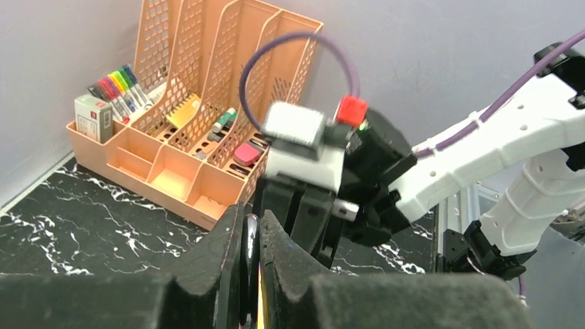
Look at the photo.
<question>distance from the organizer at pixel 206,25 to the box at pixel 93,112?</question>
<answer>about 0.297 metres</answer>
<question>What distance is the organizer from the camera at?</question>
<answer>about 0.713 metres</answer>
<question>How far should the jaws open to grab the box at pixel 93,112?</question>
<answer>about 0.063 metres</answer>
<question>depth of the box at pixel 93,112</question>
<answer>about 0.584 metres</answer>
